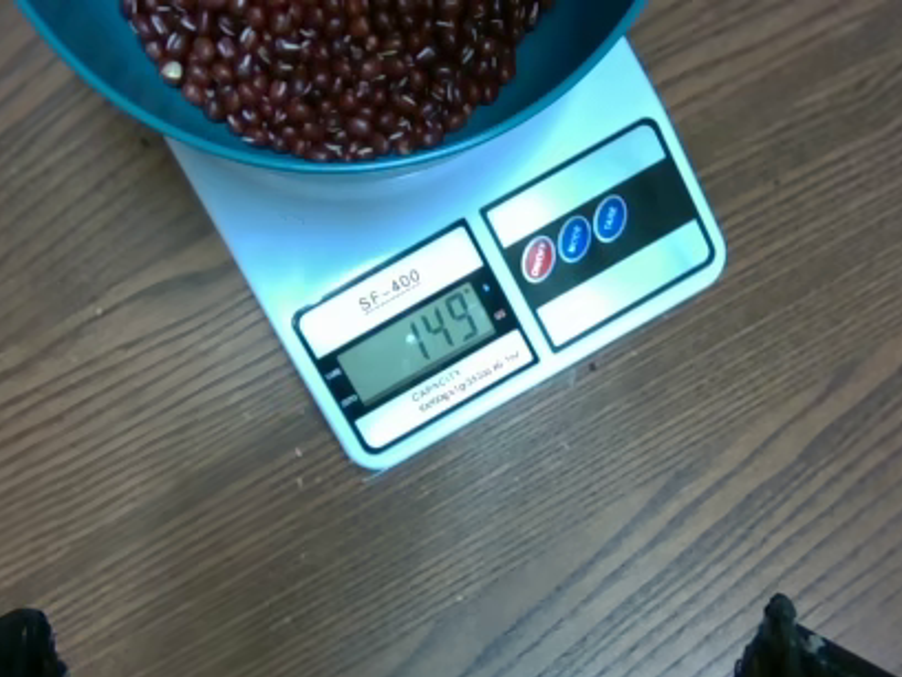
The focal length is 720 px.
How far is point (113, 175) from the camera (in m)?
0.25
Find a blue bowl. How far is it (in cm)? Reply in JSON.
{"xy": [113, 47], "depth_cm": 18.9}
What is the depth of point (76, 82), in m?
0.25
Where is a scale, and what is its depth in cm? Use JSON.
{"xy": [446, 276], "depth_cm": 24.2}
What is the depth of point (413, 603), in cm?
26.3
